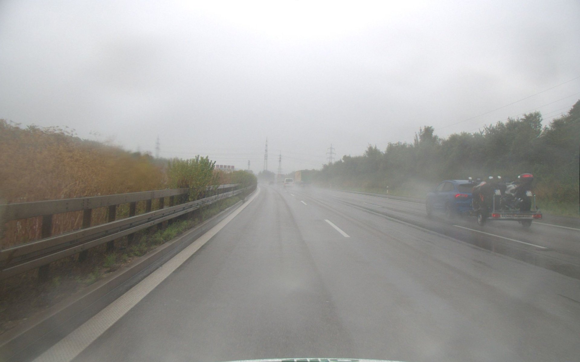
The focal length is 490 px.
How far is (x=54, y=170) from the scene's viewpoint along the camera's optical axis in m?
7.32

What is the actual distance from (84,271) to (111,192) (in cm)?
235

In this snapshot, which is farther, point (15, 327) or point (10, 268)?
point (10, 268)

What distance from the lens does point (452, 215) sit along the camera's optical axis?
1904cm

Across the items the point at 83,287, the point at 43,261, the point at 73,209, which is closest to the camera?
the point at 43,261

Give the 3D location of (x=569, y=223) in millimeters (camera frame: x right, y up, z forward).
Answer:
(8499, -1342, 15065)

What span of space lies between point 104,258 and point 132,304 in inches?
117

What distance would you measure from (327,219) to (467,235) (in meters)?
5.41

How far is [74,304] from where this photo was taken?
5.48m

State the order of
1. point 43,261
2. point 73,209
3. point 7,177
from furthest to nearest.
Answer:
point 73,209 > point 7,177 > point 43,261

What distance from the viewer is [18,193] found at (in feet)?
19.7

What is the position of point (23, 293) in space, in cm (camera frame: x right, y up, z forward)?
(-320, -131, 576)

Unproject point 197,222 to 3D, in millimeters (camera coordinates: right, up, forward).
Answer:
(-3075, -1340, 15472)

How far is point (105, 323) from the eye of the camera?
17.3ft

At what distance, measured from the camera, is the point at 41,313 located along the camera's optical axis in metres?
5.07

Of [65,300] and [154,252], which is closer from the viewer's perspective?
[65,300]

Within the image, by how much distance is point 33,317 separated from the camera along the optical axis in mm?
4920

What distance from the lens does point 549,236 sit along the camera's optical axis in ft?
49.9

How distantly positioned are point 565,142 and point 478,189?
20415 mm

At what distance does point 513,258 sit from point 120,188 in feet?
39.4

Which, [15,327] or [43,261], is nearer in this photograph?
[15,327]

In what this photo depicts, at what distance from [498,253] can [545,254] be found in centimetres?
144

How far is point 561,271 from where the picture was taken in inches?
596
